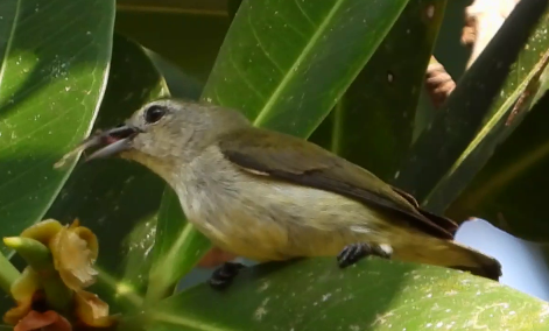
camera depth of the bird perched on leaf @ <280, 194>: 258 millimeters
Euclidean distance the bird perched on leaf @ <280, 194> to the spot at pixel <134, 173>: 55 millimeters
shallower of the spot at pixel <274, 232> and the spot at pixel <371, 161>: the spot at pixel <274, 232>
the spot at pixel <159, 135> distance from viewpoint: 296 millimeters
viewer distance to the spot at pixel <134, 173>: 301 millimeters
